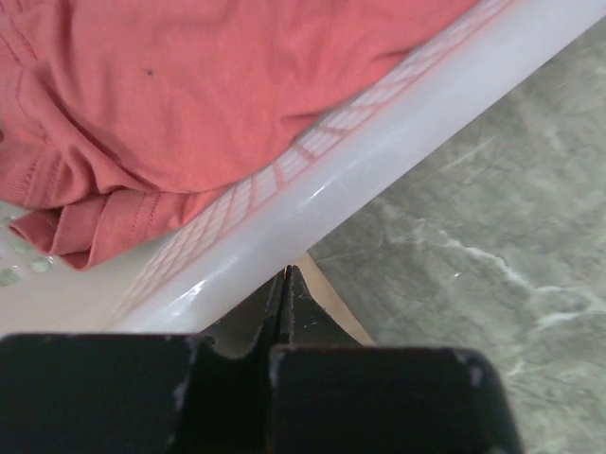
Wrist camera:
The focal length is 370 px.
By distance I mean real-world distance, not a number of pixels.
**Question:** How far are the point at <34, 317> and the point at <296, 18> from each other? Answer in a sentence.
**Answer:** The direct distance between the point at <34, 317> and the point at <296, 18> works out to 0.205 m.

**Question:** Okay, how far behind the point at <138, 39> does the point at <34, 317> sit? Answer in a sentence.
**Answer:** The difference in camera distance, the point at <34, 317> minus the point at <138, 39>, is 0.038 m.

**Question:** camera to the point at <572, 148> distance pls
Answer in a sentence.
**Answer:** In camera coordinates, the point at <572, 148> has a depth of 0.178 m.

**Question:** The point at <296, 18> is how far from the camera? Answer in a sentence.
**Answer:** Seen from the camera, the point at <296, 18> lies at a depth of 0.159 m.

